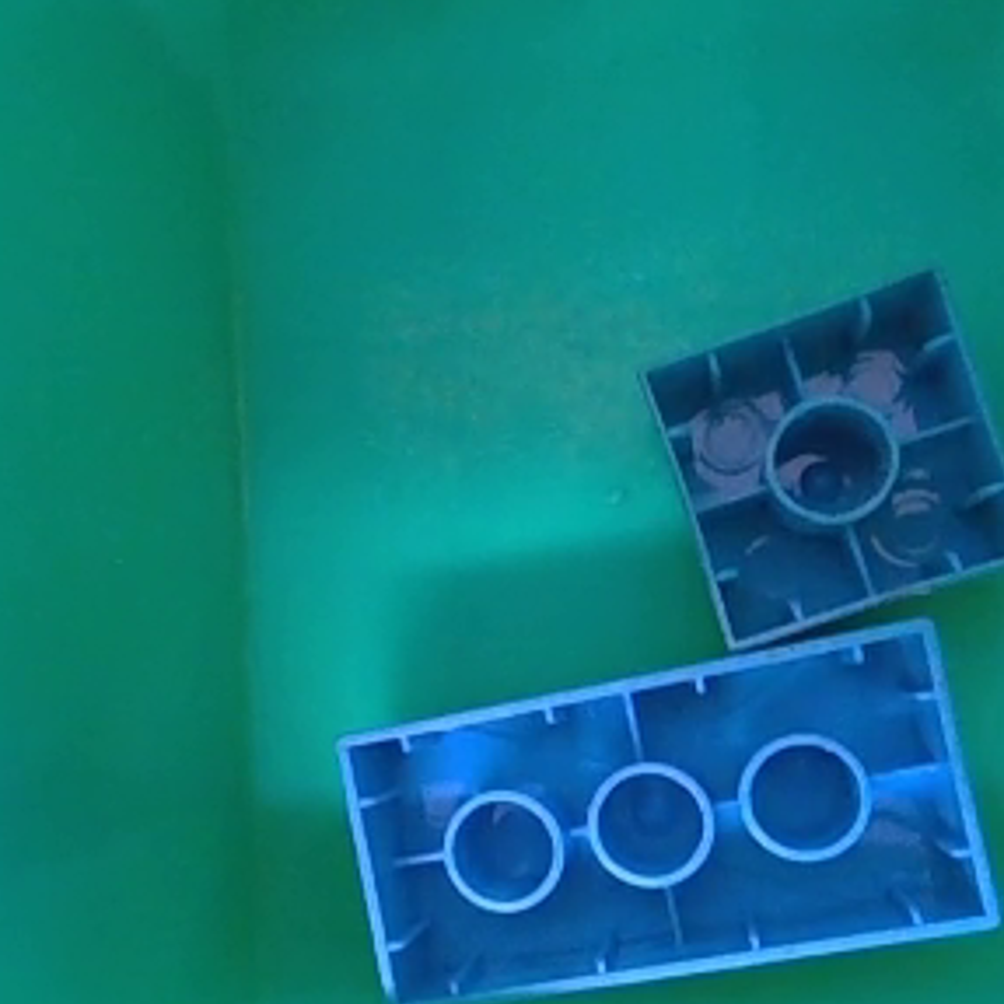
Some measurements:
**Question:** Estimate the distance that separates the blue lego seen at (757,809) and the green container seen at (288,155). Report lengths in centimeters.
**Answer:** around 10.3 centimeters

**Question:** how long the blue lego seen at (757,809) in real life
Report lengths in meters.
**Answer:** around 0.063 meters

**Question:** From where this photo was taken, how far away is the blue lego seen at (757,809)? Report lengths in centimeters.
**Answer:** around 14.4 centimeters

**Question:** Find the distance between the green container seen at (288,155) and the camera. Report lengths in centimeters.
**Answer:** around 18.1 centimeters

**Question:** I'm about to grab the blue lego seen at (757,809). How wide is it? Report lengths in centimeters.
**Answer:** around 3.1 centimeters

